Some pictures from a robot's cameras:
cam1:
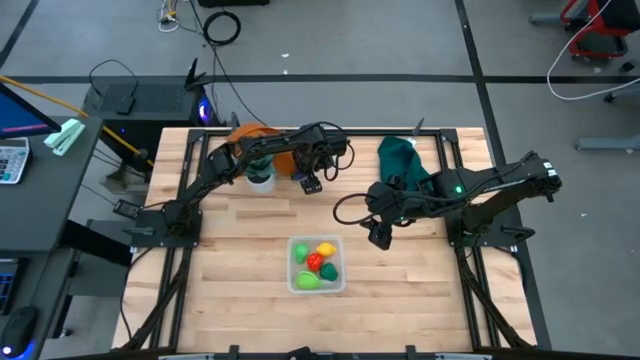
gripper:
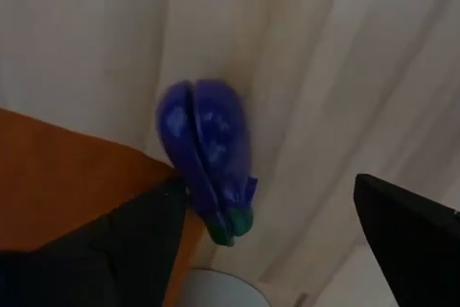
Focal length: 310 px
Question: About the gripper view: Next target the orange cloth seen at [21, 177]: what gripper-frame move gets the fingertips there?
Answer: Shift 7.8 centimetres left, 1.2 centimetres up and 1.3 centimetres back.

